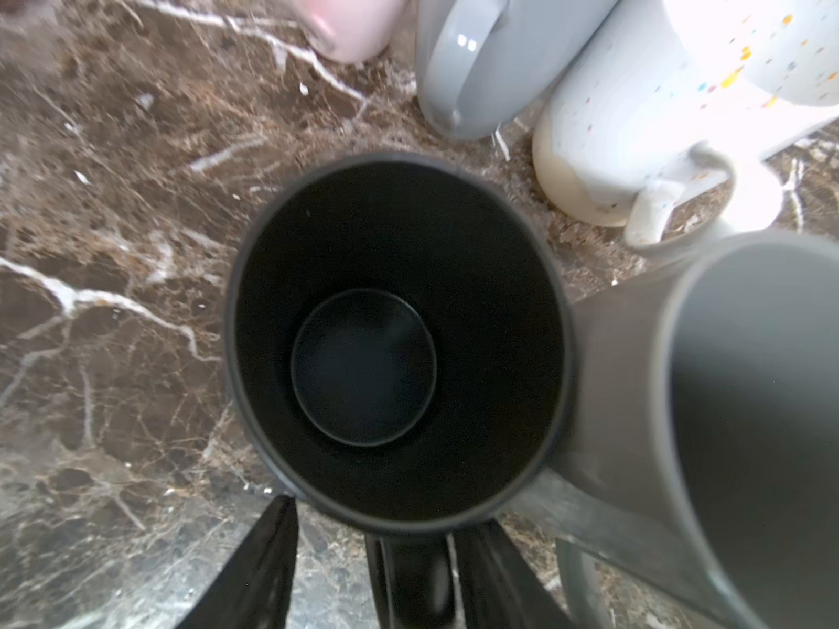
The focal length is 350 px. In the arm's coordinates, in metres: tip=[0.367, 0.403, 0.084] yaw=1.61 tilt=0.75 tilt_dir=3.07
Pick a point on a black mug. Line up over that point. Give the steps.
Black mug: at (395, 336)
Where the gripper would land: (371, 512)
Error right in the image ~ 0.017 m
Error up in the image ~ 0.055 m
Image right, in the arm's axes = (cos(yaw), sin(yaw)) = (cos(1.61), sin(1.61)) = (-0.039, 0.999)
Image up, in the arm's axes = (-sin(yaw), cos(yaw)) = (-0.999, -0.039)
Move = error right * image right + error up * image up = 0.017 * (-0.039, 0.999) + 0.055 * (-0.999, -0.039) = (-0.056, 0.015) m
New position = tip + move = (0.367, 0.403) + (-0.056, 0.015) = (0.311, 0.418) m
Distance to move = sqrt((-0.056)**2 + 0.015**2) = 0.058 m
Lined up before moving (within 0.02 m)? 0.058 >= 0.02, so no
